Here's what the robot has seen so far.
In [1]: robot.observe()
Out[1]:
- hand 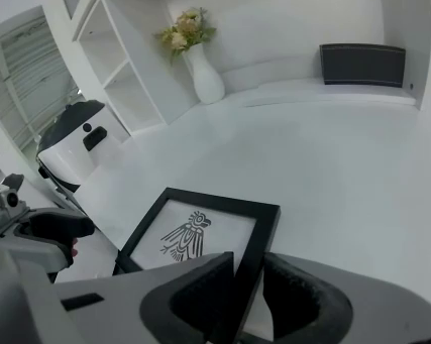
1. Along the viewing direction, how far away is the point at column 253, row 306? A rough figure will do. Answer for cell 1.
10 cm
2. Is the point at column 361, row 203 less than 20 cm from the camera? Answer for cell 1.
yes
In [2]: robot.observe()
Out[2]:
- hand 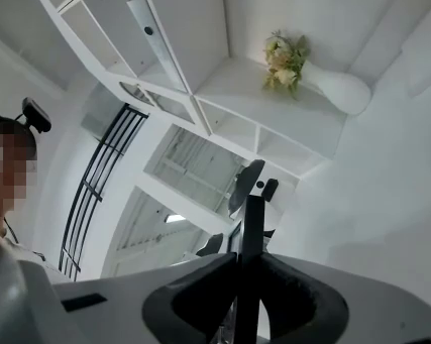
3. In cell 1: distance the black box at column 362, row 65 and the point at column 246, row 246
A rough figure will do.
44 cm
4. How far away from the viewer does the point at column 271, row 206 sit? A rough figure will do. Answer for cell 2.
95 cm
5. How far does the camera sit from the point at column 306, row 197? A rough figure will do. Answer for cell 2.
45 cm
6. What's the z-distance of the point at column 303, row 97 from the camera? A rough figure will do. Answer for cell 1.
28 cm
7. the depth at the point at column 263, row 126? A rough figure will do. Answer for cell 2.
44 cm
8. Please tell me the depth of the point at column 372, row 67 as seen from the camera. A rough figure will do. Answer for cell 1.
19 cm
